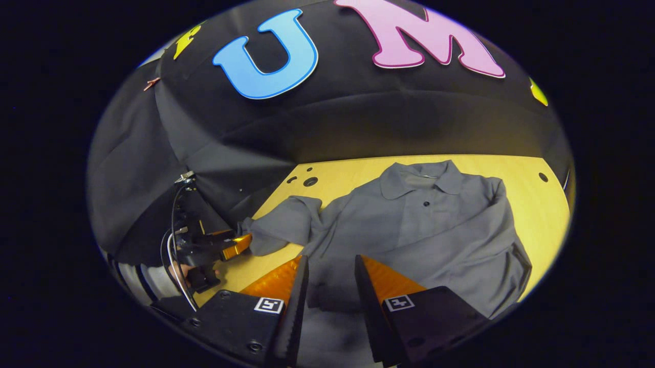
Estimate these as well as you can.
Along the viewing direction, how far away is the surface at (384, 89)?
303 mm.
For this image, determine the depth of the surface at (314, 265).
295 mm.
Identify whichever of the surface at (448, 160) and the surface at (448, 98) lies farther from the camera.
The surface at (448, 160).
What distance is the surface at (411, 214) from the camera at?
332 mm.
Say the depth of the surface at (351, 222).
375 mm.
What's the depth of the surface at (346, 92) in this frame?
332 mm.
